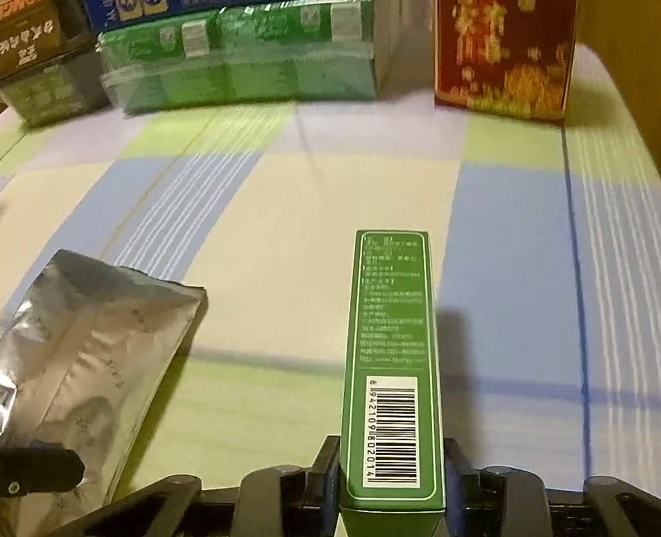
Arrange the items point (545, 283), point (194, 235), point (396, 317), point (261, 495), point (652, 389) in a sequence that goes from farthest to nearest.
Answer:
point (194, 235) > point (545, 283) > point (652, 389) > point (396, 317) > point (261, 495)

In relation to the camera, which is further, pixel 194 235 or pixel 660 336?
pixel 194 235

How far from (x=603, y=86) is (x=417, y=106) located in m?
0.196

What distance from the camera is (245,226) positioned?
30.0cm

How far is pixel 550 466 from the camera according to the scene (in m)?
0.172

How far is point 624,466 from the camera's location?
0.542 feet

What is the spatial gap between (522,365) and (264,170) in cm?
22.2

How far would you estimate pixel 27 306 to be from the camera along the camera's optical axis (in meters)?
0.191

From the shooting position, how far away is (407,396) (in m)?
0.123

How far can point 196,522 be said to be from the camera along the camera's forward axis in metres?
0.081

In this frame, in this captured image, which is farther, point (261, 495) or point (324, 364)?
point (324, 364)

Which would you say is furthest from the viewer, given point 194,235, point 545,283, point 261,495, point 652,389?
point 194,235

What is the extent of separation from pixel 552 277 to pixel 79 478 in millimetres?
250

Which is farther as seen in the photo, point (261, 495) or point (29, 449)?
point (29, 449)

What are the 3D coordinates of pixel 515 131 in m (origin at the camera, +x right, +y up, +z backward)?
(0.138, 0.109, -0.341)

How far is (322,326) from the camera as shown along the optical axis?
23.9 centimetres

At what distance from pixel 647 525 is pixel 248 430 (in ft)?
0.572

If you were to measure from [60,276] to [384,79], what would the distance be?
321mm

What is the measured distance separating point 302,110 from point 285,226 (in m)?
0.149

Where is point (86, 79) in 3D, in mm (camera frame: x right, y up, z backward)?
(-265, 209, -442)

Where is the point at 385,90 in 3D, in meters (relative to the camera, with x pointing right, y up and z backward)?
(0.044, 0.157, -0.402)

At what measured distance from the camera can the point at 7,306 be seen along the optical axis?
0.291 metres

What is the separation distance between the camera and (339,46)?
35.2 centimetres
